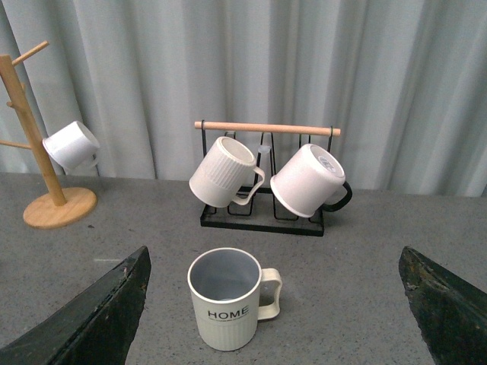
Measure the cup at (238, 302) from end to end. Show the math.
Actual size ≈ 11.4 cm
Endpoints: (227, 248), (247, 341)
Apparent size = √((247 - 227)² + (341 - 248)²) = 95 px
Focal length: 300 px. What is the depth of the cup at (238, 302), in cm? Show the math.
Depth = focal length × actual size / apparent size = 300 × 11.4 / 95 = 36.0 cm
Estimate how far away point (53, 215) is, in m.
0.577
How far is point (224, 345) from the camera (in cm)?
35.4
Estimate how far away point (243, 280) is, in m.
0.396
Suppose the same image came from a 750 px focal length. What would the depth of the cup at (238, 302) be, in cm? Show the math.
Depth = focal length × actual size / apparent size = 750 × 11.4 / 95 = 90.0 cm
